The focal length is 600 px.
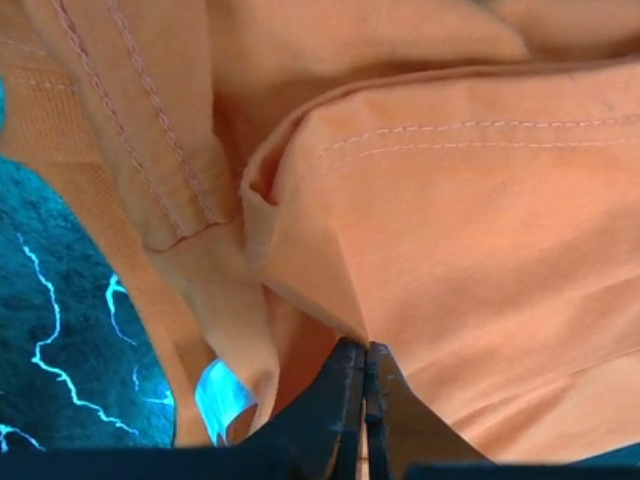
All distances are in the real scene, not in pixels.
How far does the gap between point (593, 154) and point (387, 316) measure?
73mm

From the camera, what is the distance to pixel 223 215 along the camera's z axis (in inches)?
5.02

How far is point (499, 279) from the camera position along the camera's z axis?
0.178 meters

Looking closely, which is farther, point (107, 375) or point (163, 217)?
point (107, 375)

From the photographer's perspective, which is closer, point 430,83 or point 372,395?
point 372,395

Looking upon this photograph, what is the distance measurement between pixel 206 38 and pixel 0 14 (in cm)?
4.1

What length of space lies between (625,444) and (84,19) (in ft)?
0.925

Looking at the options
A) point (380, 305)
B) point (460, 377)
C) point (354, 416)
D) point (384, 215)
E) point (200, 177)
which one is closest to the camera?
point (354, 416)

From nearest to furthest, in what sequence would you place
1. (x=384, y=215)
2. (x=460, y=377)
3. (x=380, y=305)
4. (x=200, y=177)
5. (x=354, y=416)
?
(x=354, y=416), (x=200, y=177), (x=384, y=215), (x=380, y=305), (x=460, y=377)

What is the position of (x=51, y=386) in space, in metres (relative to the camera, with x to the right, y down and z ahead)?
(-0.079, 0.044, 0.181)

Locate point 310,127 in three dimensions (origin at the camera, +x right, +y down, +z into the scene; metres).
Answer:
(-0.002, -0.023, 0.122)

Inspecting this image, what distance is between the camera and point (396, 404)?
0.313ft

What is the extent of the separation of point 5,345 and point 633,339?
0.214 m

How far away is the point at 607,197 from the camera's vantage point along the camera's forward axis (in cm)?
16.7

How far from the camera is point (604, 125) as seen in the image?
0.138m

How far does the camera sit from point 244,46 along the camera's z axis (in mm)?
120

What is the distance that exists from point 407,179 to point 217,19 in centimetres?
5.8

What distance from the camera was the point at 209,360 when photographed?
0.586 feet

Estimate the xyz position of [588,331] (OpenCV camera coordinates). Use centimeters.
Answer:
(10.0, 3.4, 21.1)

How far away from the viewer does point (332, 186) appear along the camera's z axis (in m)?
0.139

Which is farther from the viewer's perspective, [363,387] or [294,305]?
[294,305]

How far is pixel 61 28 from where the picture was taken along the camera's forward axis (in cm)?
10.3

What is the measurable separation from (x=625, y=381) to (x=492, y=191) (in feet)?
0.445
